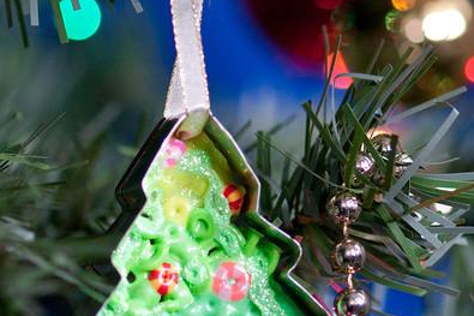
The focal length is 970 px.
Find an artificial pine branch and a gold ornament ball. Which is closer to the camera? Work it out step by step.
Artificial pine branch: pixel (387, 196), depth ≈ 23.7 cm
Gold ornament ball: pixel (415, 28), depth ≈ 32.6 cm
Compare the depths: 23.7 < 32.6
Closer to the camera: artificial pine branch
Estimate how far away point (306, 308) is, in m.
0.242
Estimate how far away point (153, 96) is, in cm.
31.8
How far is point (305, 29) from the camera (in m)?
0.349
